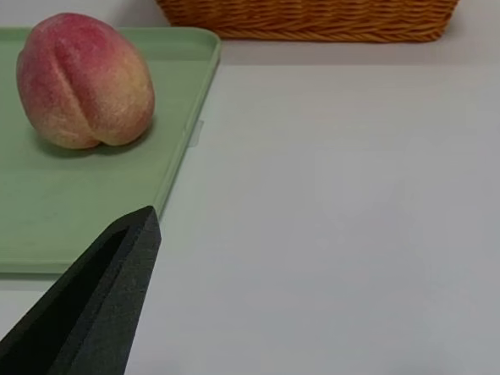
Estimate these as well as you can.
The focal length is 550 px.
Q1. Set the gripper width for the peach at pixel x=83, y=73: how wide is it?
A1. 6.9 cm

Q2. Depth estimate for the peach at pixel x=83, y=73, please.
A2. 28.6 cm

